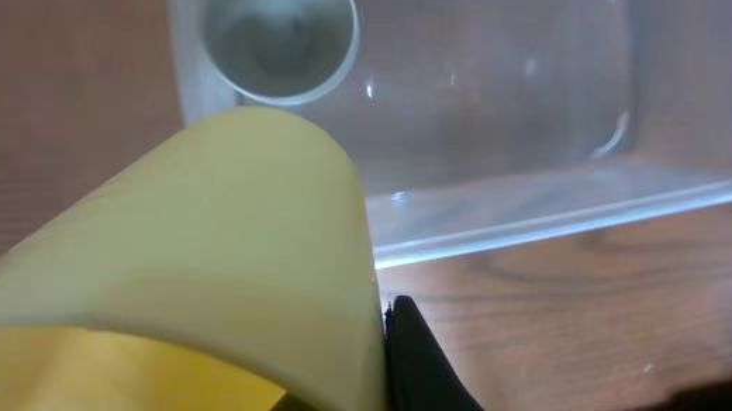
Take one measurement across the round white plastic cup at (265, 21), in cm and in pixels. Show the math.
Actual span ≈ 7.4 cm
Opposite edges: (203, 21), (358, 21)
Span in pixels = 358 - 203 = 155 px
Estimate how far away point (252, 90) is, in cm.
21.9
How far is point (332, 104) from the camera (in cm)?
31.2
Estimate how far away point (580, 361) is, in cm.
37.2
